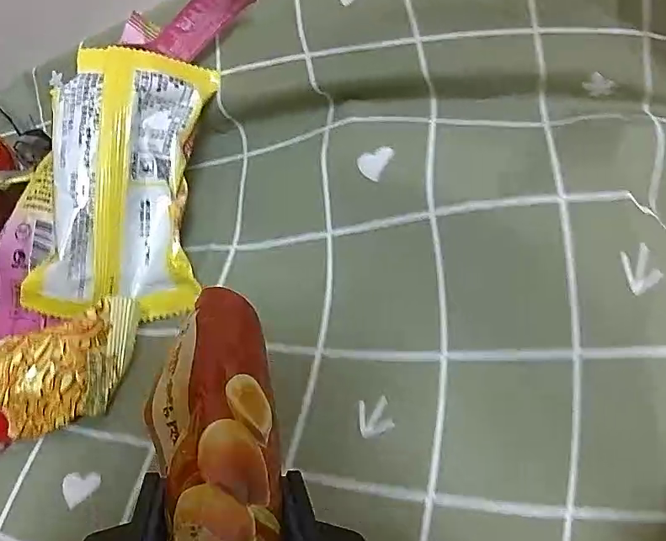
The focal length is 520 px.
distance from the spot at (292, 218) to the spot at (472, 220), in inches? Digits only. 3.1
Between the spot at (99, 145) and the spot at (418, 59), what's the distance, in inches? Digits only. 5.1
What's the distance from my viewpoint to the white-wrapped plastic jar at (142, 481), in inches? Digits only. No white-wrapped plastic jar in view
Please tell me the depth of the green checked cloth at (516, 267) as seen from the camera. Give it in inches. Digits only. 6.4
